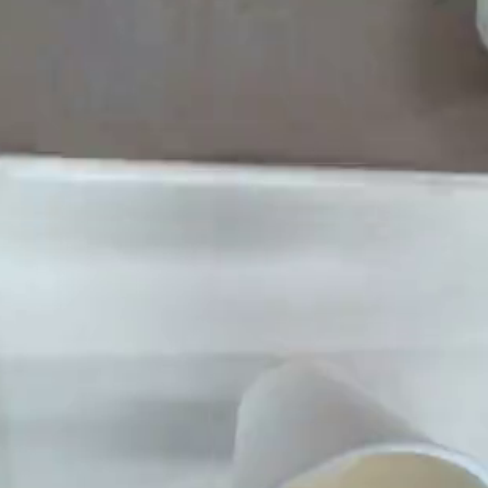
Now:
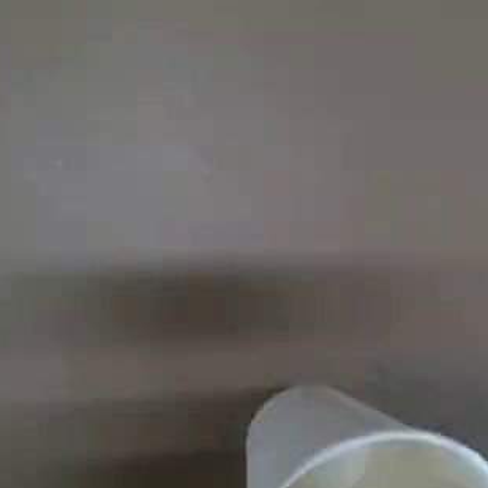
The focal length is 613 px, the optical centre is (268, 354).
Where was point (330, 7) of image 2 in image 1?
out of view
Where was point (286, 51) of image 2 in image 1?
out of view
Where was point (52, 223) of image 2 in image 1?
out of view
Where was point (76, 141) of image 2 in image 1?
out of view
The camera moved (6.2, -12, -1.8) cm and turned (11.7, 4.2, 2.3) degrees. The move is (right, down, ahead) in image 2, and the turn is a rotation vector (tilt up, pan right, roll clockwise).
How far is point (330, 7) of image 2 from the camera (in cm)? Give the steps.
In image 1: out of view, so can't triangulate
Estimated depth ~ 23.0 cm
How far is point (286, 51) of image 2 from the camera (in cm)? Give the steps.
In image 1: out of view, so can't triangulate
Estimated depth ~ 23.0 cm
